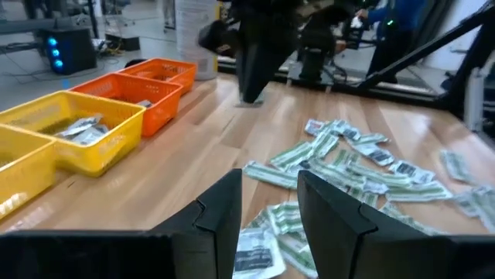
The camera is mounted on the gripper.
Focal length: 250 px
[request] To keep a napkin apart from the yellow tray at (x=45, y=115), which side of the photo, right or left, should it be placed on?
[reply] right
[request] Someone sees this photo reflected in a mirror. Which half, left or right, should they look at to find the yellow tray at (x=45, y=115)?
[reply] right
